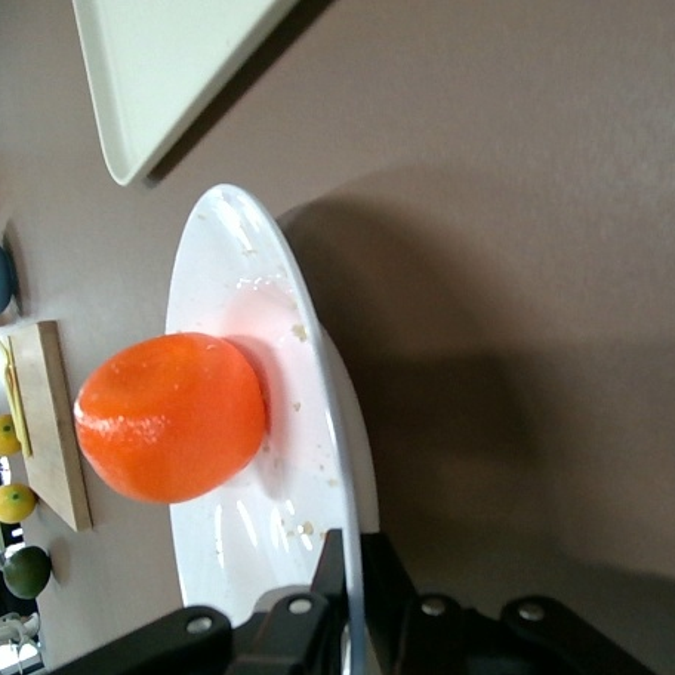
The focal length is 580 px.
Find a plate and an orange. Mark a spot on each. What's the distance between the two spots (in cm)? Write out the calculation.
Plate: pixel (247, 539), depth ~ 26.2 cm
Orange: pixel (172, 410), depth ~ 21.5 cm
Difference in the image plane ~ 6.5 cm
Depth difference = 26.2 - 21.5 = 4.7 cm
Distance = sqrt(difference in the image plane**2 + depth difference**2) = sqrt(6.5**2 + 4.7**2) = 8.0 cm
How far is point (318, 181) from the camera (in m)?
0.218
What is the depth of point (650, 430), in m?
0.136
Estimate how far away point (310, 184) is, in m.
0.222
